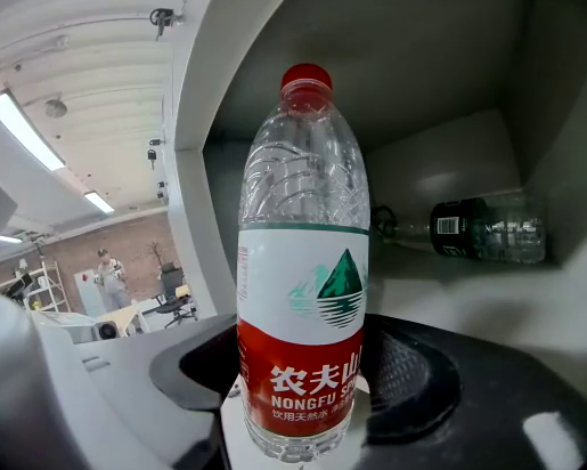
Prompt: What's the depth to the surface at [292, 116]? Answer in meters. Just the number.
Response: 0.083

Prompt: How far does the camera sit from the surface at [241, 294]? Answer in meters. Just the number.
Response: 0.079

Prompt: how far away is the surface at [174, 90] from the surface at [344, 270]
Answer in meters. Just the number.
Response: 0.204

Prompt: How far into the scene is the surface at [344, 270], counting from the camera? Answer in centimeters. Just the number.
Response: 6.9

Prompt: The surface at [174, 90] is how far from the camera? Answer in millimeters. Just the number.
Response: 113

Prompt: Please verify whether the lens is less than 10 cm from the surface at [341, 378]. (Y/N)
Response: Y.

